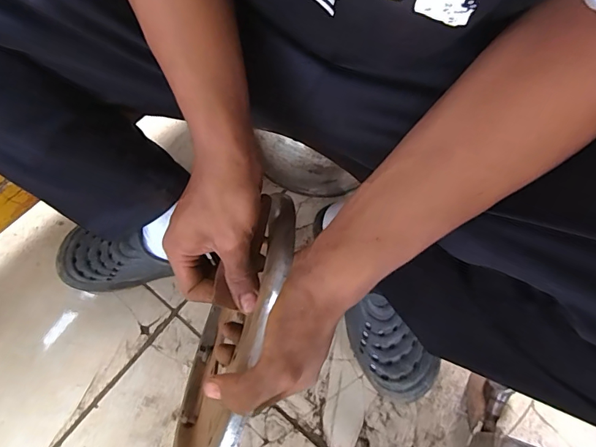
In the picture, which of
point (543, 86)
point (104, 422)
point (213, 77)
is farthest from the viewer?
point (104, 422)

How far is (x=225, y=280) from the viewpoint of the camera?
0.330 meters

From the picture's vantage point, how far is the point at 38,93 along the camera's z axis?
344 mm

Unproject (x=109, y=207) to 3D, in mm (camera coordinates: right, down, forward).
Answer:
(-214, -19, 448)

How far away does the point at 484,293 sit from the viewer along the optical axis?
1.143 feet

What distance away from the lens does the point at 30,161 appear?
40.1 centimetres

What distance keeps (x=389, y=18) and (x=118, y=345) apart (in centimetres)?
50.5

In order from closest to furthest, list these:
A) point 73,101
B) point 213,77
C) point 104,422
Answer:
point 213,77, point 73,101, point 104,422

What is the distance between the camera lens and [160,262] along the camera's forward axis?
0.509 m

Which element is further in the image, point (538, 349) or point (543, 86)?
point (538, 349)

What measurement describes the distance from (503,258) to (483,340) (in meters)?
0.090

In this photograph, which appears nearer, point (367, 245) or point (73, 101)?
point (367, 245)

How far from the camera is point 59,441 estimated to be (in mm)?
498

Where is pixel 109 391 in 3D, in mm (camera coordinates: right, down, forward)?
(-250, 223, 525)

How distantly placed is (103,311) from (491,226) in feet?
1.615

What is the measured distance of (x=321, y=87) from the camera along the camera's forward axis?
372mm

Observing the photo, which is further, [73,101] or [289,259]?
[73,101]

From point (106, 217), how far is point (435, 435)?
49.4 cm

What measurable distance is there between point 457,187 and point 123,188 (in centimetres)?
33.1

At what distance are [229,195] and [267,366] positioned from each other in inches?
4.75

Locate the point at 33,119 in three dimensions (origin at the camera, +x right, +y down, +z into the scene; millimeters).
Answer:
(-246, -97, 358)

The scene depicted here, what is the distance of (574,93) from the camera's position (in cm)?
26.5

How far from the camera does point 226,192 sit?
299mm
